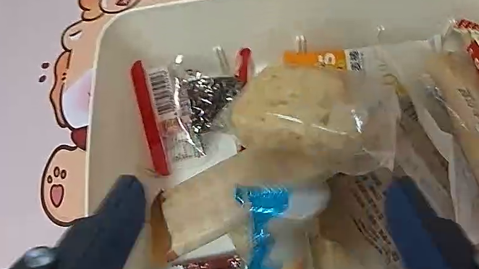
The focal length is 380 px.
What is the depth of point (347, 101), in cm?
21.3
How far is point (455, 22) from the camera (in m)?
0.248
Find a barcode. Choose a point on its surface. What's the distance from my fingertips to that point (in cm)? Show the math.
Where the fingertips would meet: pixel (260, 181), depth ≈ 13.1 cm
Barcode: pixel (162, 84), depth ≈ 26.9 cm
Ahead = object depth - fingertip depth = 26.9 - 13.1 = 13.8 cm
Right of the fingertips ≈ -7.1 cm
Down from the fingertips ≈ -3.4 cm
Total distance = √(ahead² + right² + down²) = √(13.8² + (-7.1)² + (-3.4)²) = 15.9 cm
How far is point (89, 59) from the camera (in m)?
0.319
